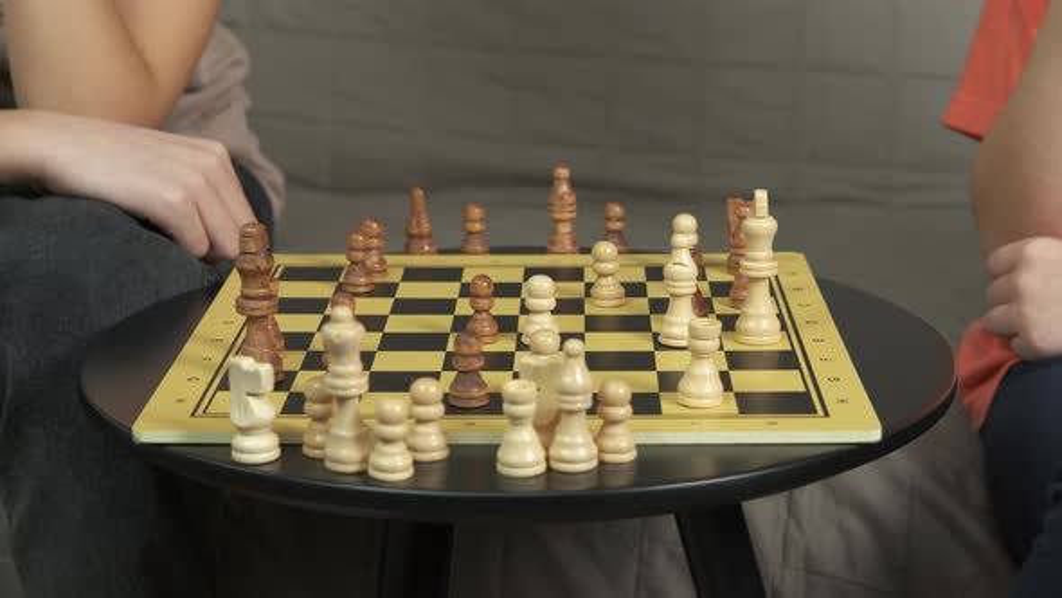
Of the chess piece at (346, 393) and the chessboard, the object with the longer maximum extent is the chessboard.
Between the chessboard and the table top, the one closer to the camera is the table top.
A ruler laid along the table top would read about 387 mm.
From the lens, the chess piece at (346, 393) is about 1150 mm away.
